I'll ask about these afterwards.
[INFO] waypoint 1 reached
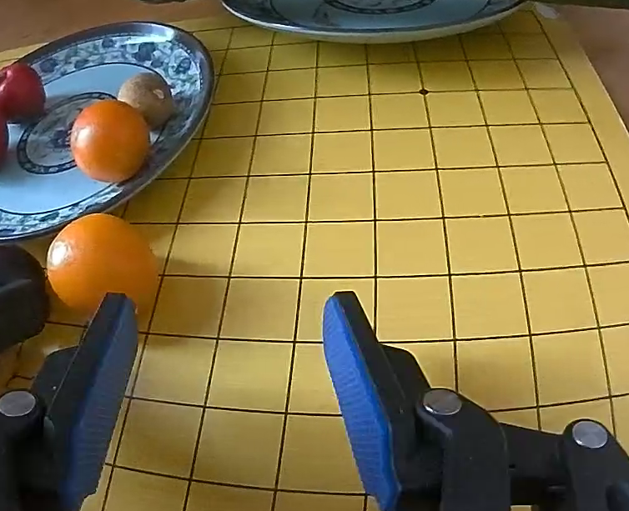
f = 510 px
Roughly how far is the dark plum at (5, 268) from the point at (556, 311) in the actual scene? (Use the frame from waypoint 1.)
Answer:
17.7 centimetres
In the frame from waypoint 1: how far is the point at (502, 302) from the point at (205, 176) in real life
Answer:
11.9 centimetres
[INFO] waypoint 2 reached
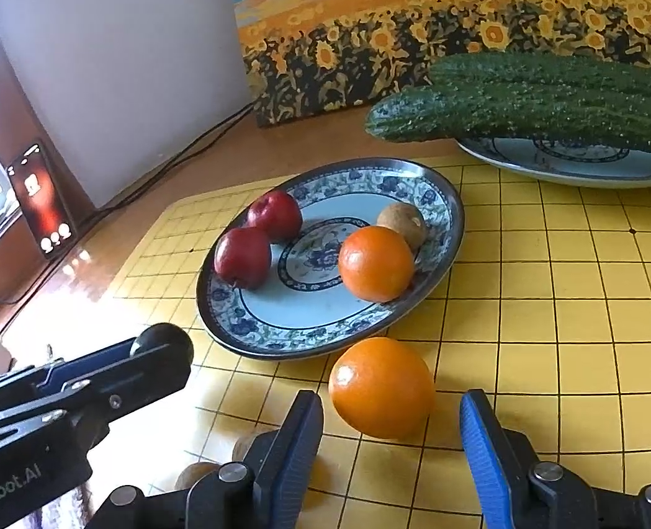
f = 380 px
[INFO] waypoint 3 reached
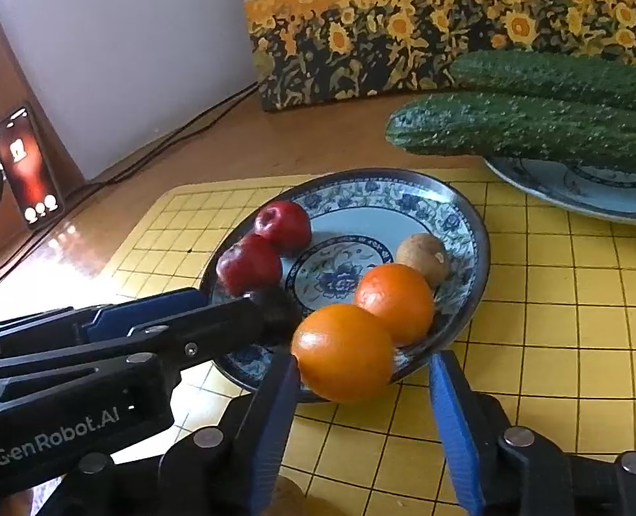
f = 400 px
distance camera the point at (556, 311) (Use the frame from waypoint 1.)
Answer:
14.8 centimetres
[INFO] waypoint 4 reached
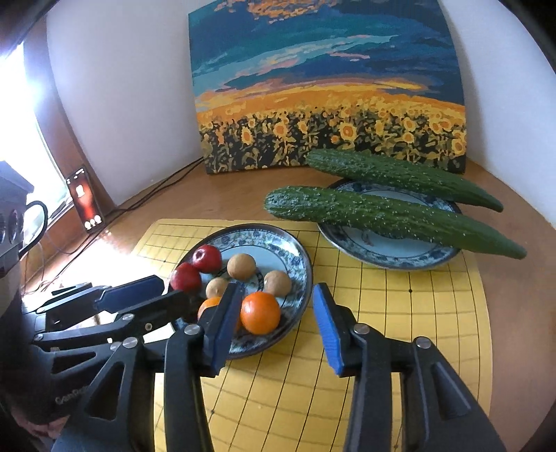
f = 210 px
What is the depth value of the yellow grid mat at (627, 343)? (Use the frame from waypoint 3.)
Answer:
12.3 centimetres
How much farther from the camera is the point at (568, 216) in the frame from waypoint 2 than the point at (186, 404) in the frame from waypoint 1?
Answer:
2.3 centimetres
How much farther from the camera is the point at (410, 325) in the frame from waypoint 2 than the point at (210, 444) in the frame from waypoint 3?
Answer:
8.3 centimetres
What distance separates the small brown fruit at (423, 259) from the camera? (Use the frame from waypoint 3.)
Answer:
16.4 centimetres
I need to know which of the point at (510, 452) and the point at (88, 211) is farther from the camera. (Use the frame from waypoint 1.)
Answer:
the point at (88, 211)
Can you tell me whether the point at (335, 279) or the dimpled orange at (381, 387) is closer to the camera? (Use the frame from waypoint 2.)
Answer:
the dimpled orange at (381, 387)
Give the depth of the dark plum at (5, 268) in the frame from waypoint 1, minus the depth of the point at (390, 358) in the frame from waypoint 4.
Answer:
9.0 centimetres
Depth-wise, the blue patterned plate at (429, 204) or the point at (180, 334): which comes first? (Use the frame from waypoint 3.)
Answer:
the point at (180, 334)
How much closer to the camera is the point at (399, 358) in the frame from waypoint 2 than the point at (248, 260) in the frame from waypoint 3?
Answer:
7.7 centimetres
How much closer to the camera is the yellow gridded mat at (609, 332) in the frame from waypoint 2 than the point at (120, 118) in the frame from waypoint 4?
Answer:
22.2 centimetres
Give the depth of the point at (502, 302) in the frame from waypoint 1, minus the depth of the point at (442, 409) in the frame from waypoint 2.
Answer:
2.7 centimetres
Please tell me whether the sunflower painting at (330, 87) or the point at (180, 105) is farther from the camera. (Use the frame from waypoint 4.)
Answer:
the point at (180, 105)
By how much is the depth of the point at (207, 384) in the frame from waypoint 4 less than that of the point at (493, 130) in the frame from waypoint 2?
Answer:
4.6 centimetres
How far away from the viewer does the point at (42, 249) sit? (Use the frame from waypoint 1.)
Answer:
17.9 centimetres
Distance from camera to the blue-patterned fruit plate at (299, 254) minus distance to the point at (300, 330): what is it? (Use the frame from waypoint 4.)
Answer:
4.0 centimetres
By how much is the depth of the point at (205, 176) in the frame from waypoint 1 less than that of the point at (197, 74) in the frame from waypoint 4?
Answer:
11.4 centimetres
